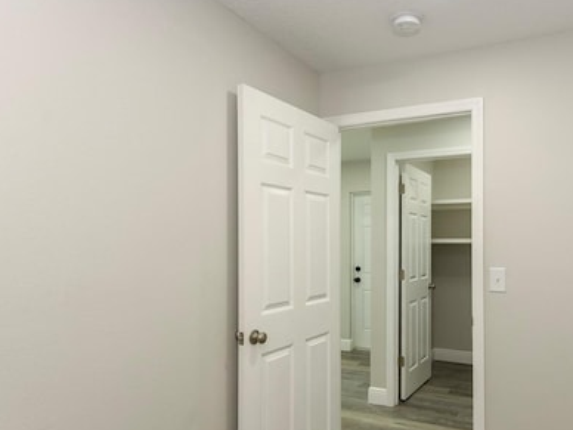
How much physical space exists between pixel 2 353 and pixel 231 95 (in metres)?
1.38

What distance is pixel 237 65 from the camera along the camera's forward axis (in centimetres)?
227

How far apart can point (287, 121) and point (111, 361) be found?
4.46 ft

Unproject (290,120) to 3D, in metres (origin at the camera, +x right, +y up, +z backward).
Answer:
(0.03, 0.47, -2.39)

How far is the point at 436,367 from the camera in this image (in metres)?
4.85

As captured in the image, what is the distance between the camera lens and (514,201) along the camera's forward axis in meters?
2.28

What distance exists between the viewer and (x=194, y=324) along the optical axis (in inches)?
77.3

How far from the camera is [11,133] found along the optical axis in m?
1.40

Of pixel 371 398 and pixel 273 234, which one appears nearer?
pixel 273 234

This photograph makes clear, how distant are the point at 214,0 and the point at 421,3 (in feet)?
3.00

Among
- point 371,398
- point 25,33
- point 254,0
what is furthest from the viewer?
point 371,398

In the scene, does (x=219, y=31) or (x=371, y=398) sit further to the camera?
(x=371, y=398)

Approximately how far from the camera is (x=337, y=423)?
2.69 meters

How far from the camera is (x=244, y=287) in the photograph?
207cm

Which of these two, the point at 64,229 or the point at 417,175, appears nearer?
the point at 64,229

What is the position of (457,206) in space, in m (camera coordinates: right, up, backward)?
(1.92, 0.10, -4.99)

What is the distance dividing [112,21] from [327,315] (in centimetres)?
173

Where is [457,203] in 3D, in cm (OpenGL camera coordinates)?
(176, 12, -457)

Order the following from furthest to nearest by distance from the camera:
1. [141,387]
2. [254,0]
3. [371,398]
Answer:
[371,398] → [254,0] → [141,387]

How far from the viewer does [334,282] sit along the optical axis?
2674 millimetres

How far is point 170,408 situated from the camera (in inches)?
72.1

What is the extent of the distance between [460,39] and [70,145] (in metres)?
1.90

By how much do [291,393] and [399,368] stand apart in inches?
70.6
